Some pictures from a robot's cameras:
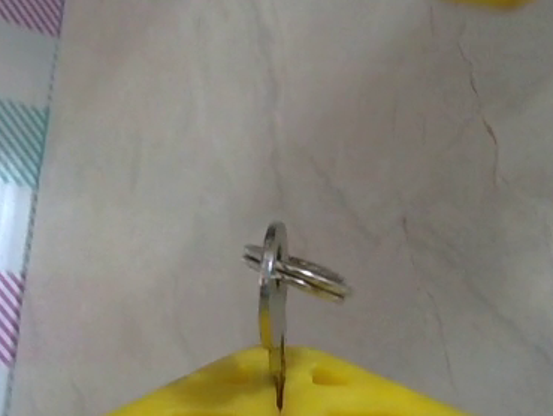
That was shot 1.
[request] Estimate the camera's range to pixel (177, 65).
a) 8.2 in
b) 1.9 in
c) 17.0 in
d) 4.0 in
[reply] c) 17.0 in
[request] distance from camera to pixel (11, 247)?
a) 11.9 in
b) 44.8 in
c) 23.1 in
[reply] c) 23.1 in
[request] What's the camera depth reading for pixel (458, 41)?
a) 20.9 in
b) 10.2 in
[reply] b) 10.2 in
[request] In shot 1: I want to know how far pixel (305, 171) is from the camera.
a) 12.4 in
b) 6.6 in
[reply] a) 12.4 in
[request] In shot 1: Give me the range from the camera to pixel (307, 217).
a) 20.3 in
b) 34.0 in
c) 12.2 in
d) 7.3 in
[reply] c) 12.2 in
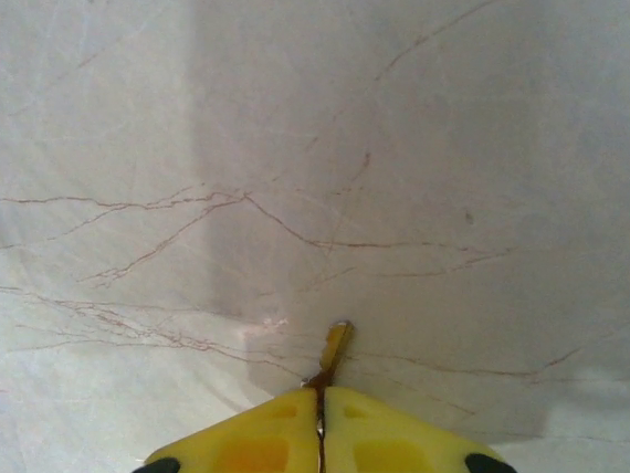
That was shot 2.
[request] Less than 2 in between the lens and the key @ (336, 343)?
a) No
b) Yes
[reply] a) No
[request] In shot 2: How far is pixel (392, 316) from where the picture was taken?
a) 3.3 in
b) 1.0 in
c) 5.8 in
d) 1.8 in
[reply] a) 3.3 in
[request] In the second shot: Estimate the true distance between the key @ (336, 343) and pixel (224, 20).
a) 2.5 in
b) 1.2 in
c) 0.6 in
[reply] a) 2.5 in
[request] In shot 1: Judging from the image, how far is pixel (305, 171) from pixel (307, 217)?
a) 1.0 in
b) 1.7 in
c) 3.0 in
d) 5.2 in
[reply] a) 1.0 in
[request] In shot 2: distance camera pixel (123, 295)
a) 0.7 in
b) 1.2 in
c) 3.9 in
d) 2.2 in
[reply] c) 3.9 in
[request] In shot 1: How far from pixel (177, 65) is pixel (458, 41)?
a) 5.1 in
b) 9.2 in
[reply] b) 9.2 in
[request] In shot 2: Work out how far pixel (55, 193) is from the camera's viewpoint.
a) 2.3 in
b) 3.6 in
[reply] b) 3.6 in
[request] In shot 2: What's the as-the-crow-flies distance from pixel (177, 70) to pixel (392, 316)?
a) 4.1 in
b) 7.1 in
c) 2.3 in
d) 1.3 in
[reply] c) 2.3 in
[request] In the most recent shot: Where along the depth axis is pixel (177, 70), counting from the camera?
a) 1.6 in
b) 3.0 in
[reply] b) 3.0 in
